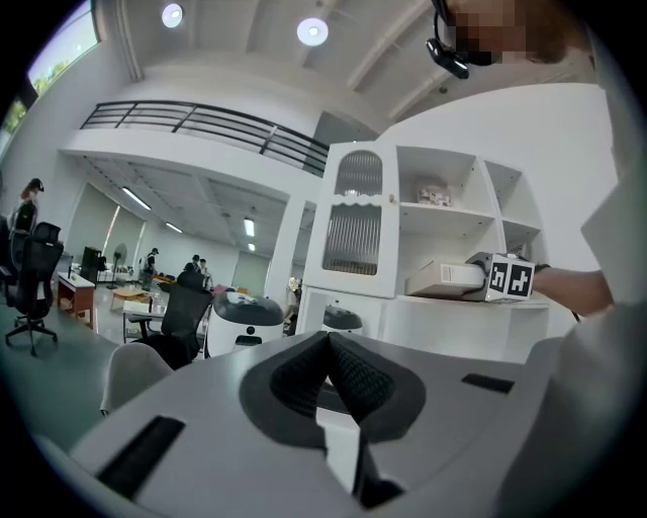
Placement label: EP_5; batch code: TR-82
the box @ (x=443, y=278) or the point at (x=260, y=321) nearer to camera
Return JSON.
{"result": "box @ (x=443, y=278)"}
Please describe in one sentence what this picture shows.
The picture shows a fisheye view past a gripper towards a white cabinet with open shelves, where a person is reaching in at the right, with an office area and a railed upper level in the background.
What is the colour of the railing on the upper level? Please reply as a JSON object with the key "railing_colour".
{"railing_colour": "black"}
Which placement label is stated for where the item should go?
The stated placement label is EP_5.
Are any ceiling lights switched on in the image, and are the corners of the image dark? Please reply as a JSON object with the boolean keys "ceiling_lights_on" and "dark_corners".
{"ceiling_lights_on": true, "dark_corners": true}
